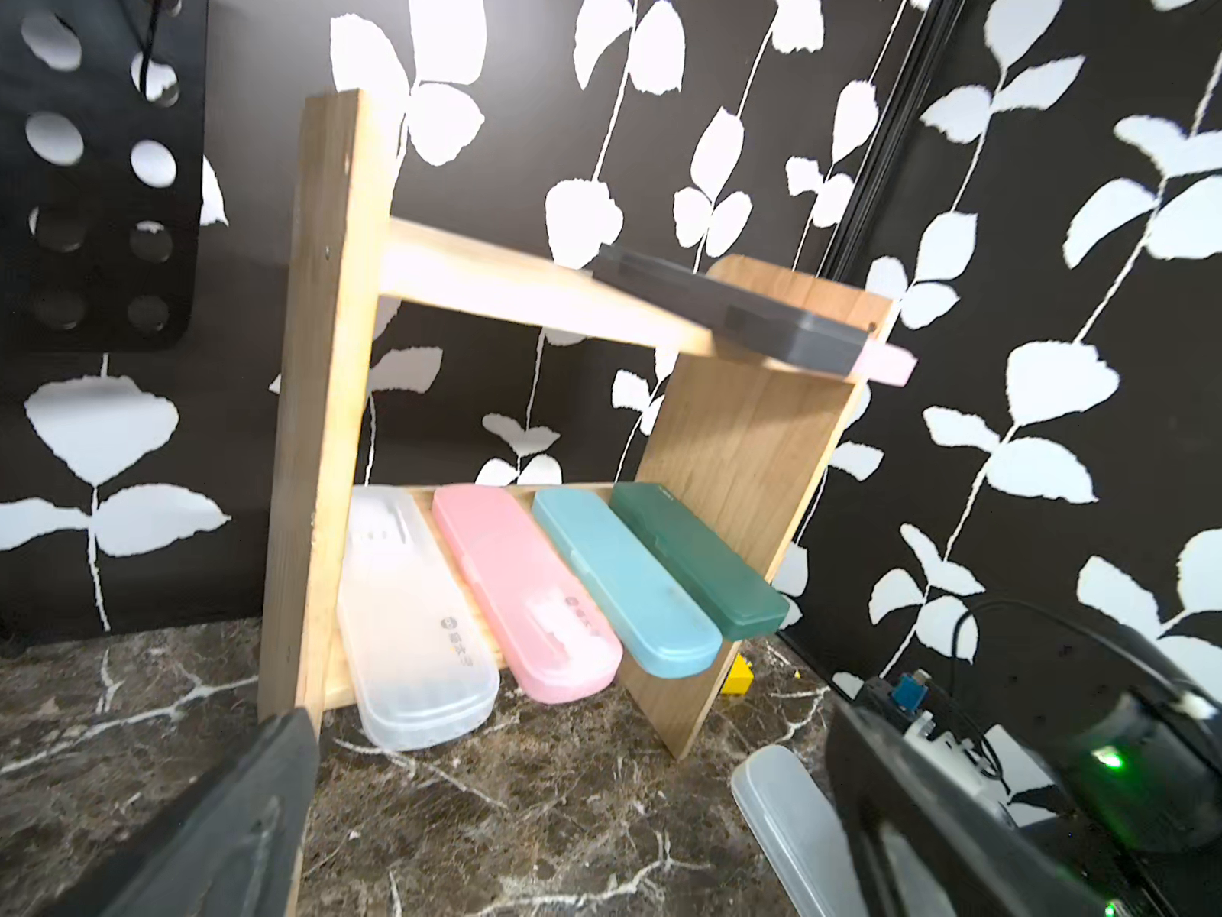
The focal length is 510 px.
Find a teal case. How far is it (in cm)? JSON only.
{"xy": [741, 603], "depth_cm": 42.2}
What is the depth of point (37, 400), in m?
0.424
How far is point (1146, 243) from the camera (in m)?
0.569
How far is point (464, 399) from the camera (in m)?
0.626
